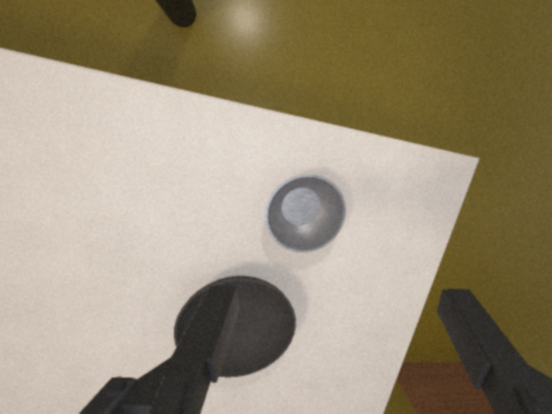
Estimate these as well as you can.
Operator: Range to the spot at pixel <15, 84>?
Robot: approximately 28.4cm
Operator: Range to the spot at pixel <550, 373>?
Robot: approximately 176.8cm
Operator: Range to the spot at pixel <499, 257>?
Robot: approximately 141.1cm
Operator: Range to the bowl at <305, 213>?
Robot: approximately 35.0cm
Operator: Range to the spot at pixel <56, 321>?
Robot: approximately 36.0cm
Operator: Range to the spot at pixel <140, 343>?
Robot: approximately 38.3cm
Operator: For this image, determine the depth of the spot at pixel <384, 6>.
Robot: approximately 99.8cm
